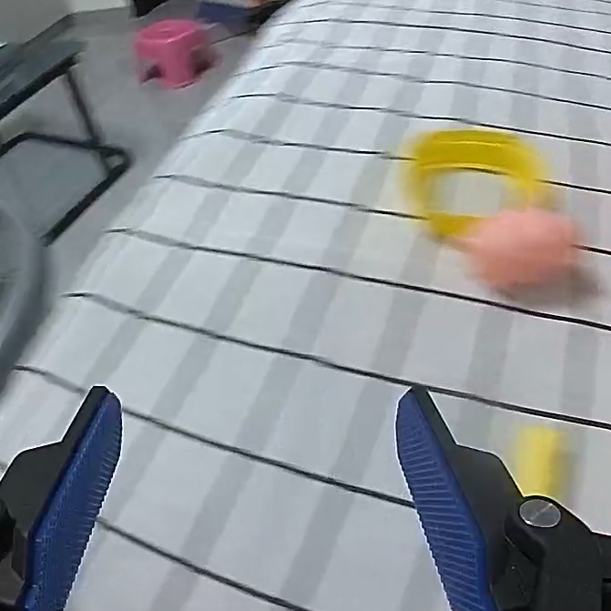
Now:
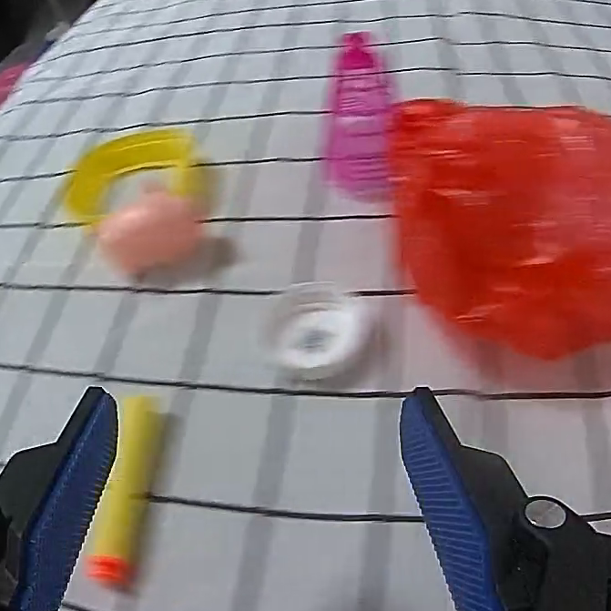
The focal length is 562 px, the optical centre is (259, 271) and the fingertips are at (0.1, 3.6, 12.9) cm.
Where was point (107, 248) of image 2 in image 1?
[468, 253]
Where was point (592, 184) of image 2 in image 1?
out of view
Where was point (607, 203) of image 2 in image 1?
out of view
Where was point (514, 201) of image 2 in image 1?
out of view
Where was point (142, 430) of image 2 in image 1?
[549, 466]
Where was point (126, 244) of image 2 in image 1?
[511, 258]
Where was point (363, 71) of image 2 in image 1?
out of view
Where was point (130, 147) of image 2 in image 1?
[460, 143]
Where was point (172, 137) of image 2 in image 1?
[505, 142]
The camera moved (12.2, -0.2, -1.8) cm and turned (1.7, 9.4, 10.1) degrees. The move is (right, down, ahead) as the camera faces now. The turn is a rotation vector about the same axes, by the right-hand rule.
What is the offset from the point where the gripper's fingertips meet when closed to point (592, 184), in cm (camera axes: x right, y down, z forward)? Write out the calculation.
Match in image 1: out of view, so can't triangulate
Depth by eye ≈ 14.7 cm
Right of the camera ≈ 10.1 cm
Down from the camera ≈ -2.6 cm
Offset = (right, down, depth) - fingertips = (10.1, -2.6, 14.7) - (0.1, 3.6, 12.9) = (10.0, -6.2, 1.8) cm
Would the fingertips close on that exact spot? no
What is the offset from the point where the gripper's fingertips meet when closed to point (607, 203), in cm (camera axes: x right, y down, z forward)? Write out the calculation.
Match in image 1: out of view, so can't triangulate
Depth by eye ≈ 14.6 cm
Right of the camera ≈ 10.6 cm
Down from the camera ≈ -2.1 cm
Offset = (right, down, depth) - fingertips = (10.6, -2.1, 14.6) - (0.1, 3.6, 12.9) = (10.5, -5.7, 1.7) cm
Would the fingertips close on that exact spot? no
